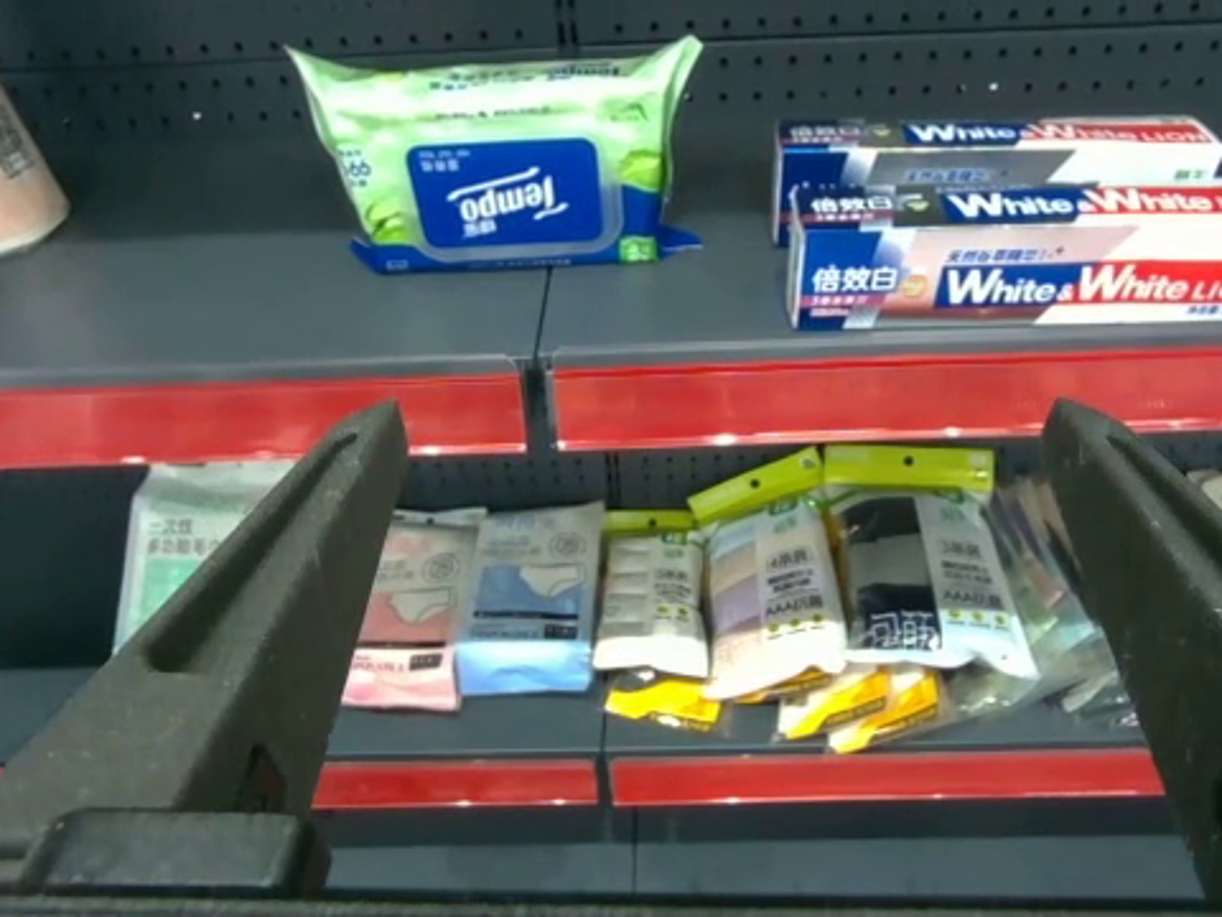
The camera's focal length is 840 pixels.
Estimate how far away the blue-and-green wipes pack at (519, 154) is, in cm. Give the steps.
Physical size ≈ 16.4 cm
Endpoints: (338, 160), (671, 150)
Apparent size = √((671 − 338)² + (160 − 150)²) = 333 px
Distance from the camera = focal length × physical size ÷ apparent size = 840 × 16.4 ÷ 333 = 41.4 cm
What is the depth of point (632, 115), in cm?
39.8
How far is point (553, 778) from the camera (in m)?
0.701
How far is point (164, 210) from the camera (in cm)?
52.7
